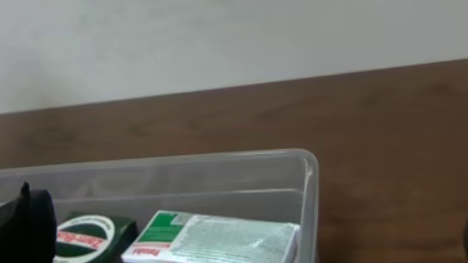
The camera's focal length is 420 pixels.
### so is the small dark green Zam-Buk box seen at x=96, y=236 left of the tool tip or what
Yes.

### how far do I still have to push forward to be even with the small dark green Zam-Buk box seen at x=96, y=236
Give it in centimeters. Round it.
I'd say 17 cm.

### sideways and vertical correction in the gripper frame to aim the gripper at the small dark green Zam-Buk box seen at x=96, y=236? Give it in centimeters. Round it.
Shift 13 cm left and 18 cm down.

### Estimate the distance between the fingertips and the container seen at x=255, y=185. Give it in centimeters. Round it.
23 cm away.

